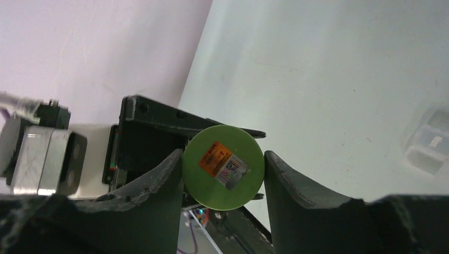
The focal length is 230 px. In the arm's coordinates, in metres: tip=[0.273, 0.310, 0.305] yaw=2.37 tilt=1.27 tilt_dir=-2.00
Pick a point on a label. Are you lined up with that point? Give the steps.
Label: pixel (220, 162)
Where the gripper would land, going straight down: (225, 154)
Error right in the picture: about 0.011 m (as if seen from straight overhead; perspective puts the point's pixel left of the landing spot)
Error up in the picture: about -0.007 m
Picture right, in the arm's axes = (cos(yaw), sin(yaw)) = (cos(2.37), sin(2.37)) = (-0.717, 0.697)
Picture up, in the arm's axes = (-sin(yaw), cos(yaw)) = (-0.697, -0.717)
Move = error right * picture right + error up * picture up = 0.011 * (-0.717, 0.697) + (-0.007) * (-0.697, -0.717) = (-0.003, 0.013) m
Goal = tip + move = (0.273, 0.310) + (-0.003, 0.013) = (0.270, 0.323) m
Length of the move = sqrt((-0.003)^2 + 0.013^2) = 0.013 m
Lined up (within 0.02 m)? 0.013 < 0.02, so yes
